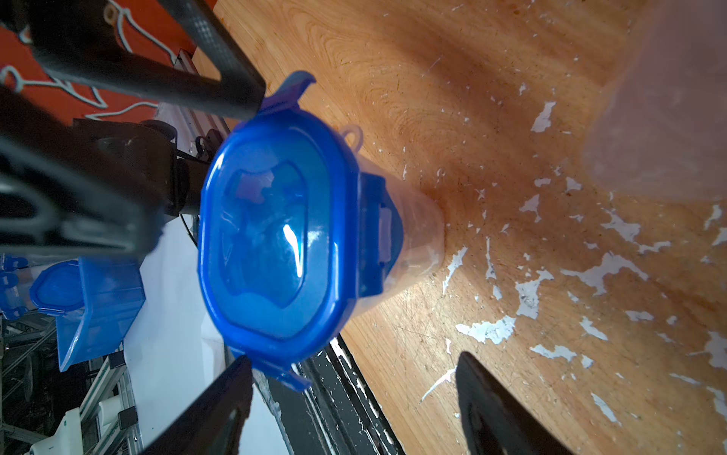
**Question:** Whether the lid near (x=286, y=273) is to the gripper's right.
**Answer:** no

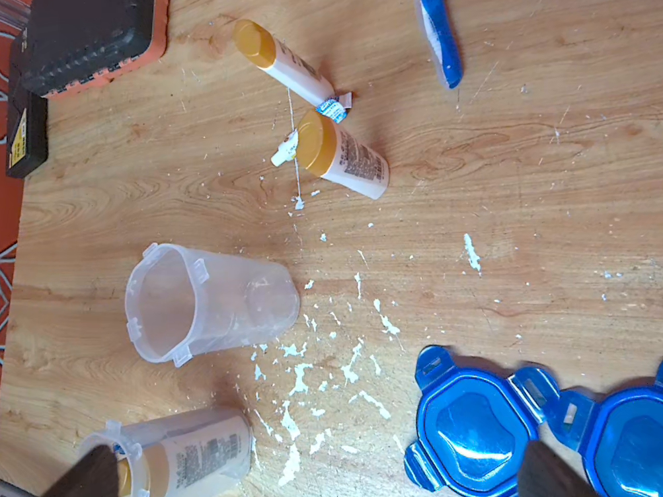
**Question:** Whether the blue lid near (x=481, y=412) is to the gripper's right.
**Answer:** yes

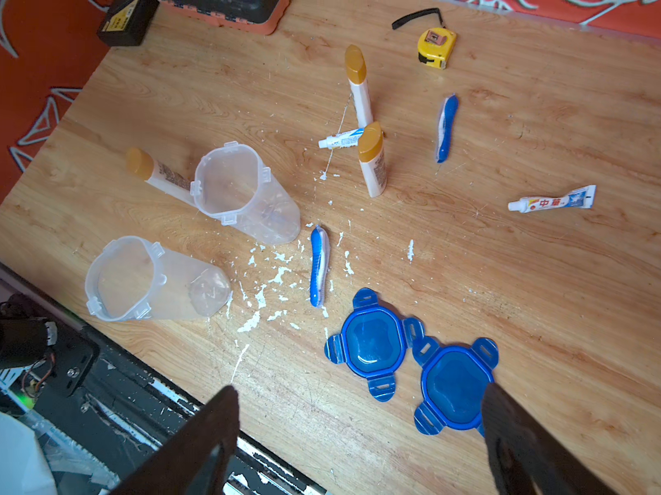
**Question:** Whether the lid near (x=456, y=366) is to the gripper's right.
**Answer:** yes

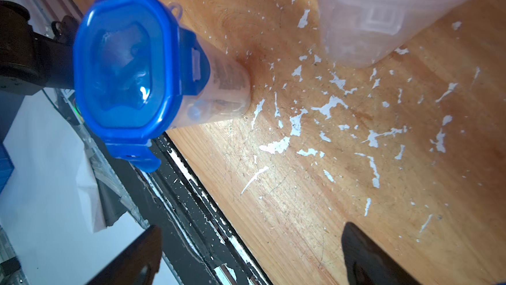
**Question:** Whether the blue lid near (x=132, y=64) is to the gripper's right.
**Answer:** no

